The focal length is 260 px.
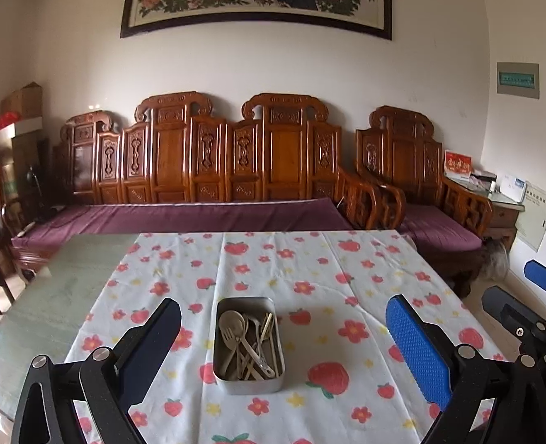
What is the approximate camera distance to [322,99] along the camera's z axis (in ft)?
4.785

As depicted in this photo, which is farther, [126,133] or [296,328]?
[126,133]

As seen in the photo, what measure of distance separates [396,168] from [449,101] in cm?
76.3

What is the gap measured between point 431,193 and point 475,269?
25.47 inches

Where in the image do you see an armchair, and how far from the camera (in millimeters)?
(421,194), 1579 millimeters

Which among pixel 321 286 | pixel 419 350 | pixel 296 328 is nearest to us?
pixel 419 350

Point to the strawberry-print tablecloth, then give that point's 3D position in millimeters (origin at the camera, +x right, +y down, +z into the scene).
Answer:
(326, 276), at (149, 154, 699)

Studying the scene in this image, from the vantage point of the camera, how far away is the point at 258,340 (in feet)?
1.544

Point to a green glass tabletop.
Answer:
[57,286]

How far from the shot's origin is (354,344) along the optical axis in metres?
0.479

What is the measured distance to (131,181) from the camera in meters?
1.466

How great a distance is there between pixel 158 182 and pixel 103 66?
98.8 centimetres

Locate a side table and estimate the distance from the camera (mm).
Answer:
(499, 202), 1169 mm

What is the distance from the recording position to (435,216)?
1363 mm

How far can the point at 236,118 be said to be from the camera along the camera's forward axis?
148.4 centimetres

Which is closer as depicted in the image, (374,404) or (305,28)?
(374,404)

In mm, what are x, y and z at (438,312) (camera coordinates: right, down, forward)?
(436, 238, 541)

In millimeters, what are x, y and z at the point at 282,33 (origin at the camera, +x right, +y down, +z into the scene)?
(45, -1168, 1269)

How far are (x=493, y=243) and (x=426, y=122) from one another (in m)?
1.008

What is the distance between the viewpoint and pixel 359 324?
533 mm

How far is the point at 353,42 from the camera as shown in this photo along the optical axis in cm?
129.2

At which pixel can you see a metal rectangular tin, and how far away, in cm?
(242, 385), 35.5 cm
